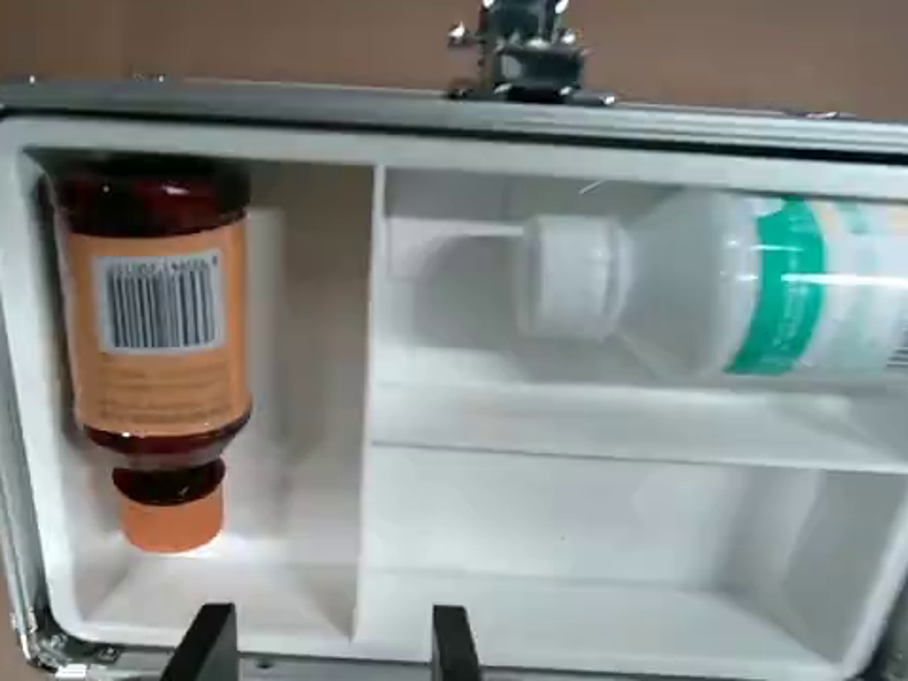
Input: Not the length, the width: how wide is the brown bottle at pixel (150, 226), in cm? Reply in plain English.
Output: The real width of the brown bottle at pixel (150, 226) is roughly 4.0 cm.
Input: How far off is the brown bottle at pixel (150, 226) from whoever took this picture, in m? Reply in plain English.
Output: In camera coordinates, the brown bottle at pixel (150, 226) has a depth of 0.155 m.
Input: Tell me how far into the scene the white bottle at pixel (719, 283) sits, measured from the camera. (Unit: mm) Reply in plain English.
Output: The white bottle at pixel (719, 283) appears at a camera distance of 156 mm.
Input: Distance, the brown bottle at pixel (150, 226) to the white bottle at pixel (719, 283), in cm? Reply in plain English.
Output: The white bottle at pixel (719, 283) lies at a distance from the brown bottle at pixel (150, 226) of about 12.2 cm.
